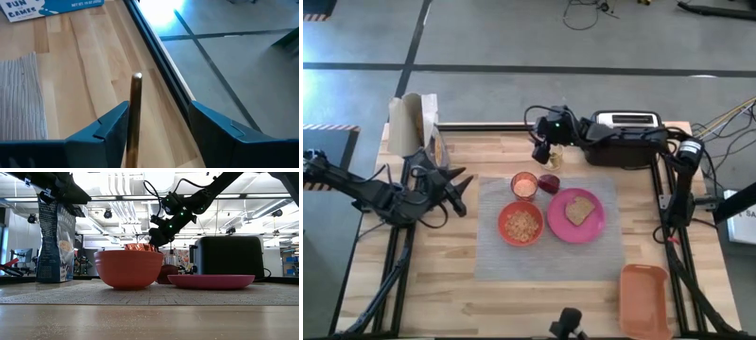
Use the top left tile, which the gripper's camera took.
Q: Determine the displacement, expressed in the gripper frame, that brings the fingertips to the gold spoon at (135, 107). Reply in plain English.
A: Shift 0.017 meters left, 0.011 meters up and 0.016 meters back.
